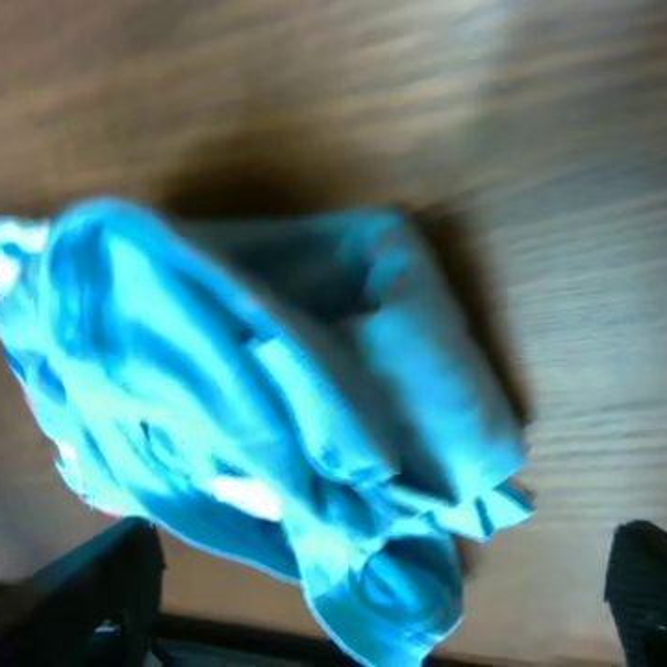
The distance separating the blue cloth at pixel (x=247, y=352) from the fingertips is 8.5 cm.
